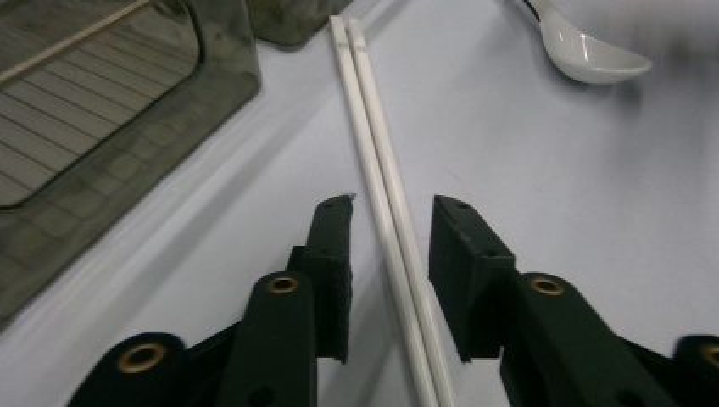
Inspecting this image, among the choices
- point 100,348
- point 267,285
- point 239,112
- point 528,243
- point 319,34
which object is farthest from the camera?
point 319,34

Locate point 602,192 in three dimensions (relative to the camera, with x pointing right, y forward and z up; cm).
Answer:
(10.5, 15.8, 0.5)

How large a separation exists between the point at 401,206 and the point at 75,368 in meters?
0.119

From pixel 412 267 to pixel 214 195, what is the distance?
0.271 ft

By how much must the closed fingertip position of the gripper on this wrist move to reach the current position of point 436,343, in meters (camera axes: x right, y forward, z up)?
(0.015, 0.005, -0.037)

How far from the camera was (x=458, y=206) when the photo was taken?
9.4cm

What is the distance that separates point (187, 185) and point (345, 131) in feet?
0.237

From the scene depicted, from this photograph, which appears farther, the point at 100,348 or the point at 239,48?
the point at 239,48

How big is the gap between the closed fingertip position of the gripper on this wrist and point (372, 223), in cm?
3.0

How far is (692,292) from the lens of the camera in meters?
0.133

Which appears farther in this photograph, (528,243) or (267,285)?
(528,243)

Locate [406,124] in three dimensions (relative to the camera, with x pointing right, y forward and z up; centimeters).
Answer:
(2.2, 17.6, 3.8)

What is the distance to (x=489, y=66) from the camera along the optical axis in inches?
8.12

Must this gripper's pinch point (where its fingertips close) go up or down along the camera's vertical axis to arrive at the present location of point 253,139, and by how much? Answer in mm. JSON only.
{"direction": "up", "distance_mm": 36}

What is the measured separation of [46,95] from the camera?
17.4 centimetres

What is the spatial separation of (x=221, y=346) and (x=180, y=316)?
0.065m

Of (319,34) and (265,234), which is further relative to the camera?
(319,34)

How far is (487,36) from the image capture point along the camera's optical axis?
22.4 centimetres

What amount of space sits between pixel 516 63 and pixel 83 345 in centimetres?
23.5

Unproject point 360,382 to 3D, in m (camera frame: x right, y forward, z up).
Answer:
(0.000, 0.111, -0.054)

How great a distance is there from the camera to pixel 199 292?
0.124 metres

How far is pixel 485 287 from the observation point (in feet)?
0.241

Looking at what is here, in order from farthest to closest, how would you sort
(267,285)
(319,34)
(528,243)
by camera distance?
(319,34) → (528,243) → (267,285)

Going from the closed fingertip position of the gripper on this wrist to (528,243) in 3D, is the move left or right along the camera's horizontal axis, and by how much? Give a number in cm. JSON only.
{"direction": "right", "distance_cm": 5.6}

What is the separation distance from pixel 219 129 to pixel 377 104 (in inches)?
2.97

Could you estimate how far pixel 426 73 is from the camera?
200 millimetres

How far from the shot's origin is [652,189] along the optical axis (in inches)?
6.33
